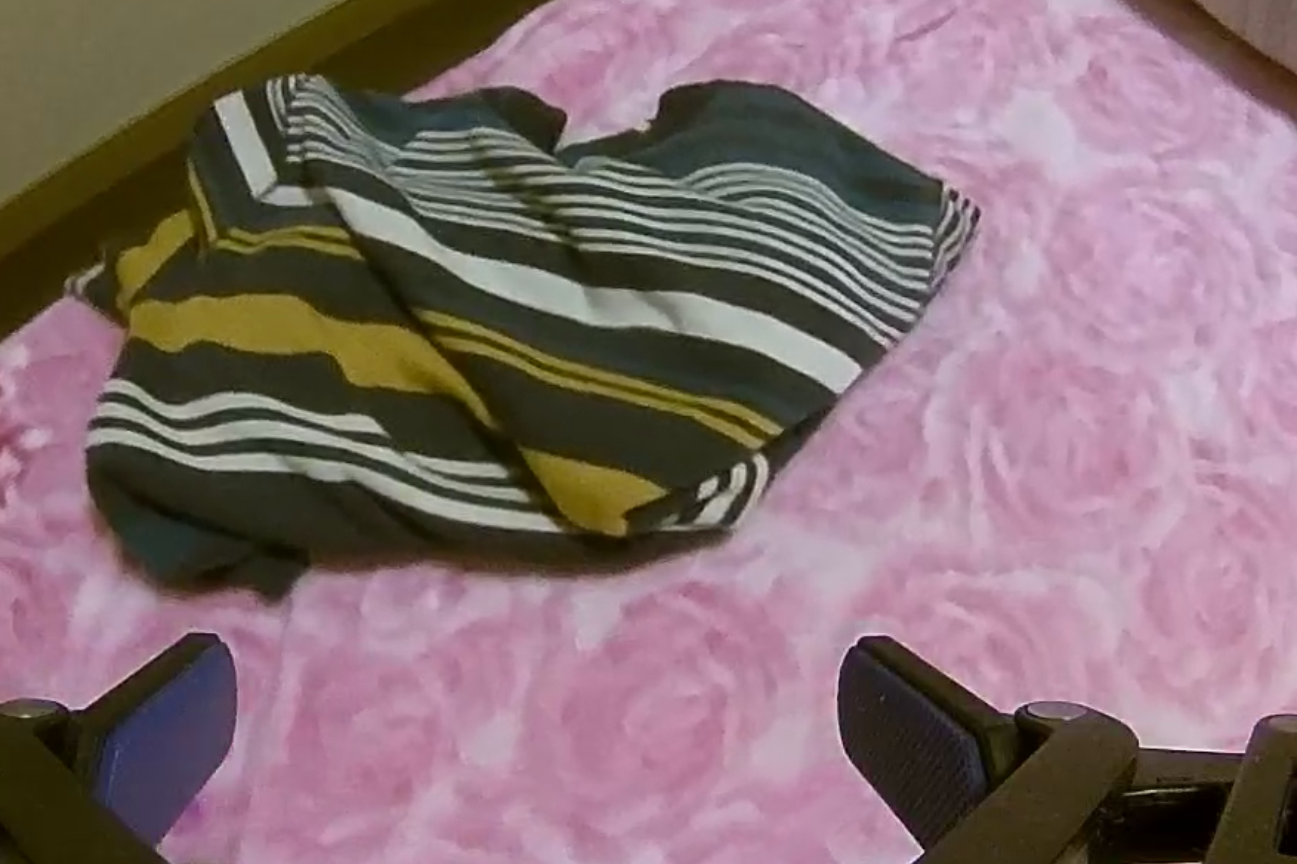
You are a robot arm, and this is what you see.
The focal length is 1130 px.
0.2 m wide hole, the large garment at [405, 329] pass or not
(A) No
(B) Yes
A
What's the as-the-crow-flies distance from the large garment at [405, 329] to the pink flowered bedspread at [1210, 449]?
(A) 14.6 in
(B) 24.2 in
A
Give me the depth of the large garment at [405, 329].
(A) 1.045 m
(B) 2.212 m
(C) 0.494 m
C
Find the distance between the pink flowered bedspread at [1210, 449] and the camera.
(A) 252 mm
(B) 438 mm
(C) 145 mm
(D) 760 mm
B
